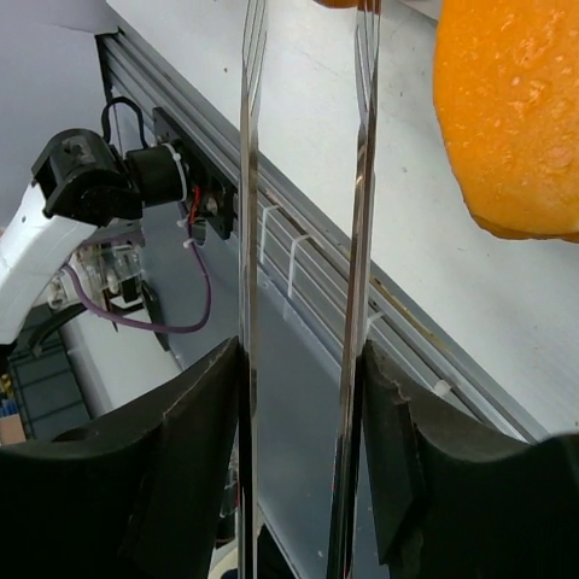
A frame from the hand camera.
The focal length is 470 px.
To be in line with the split round roll at x=571, y=101, the fingertips should slide 62 mm right.
The distance between the camera and the split round roll at x=571, y=101 comes out to 104 mm.
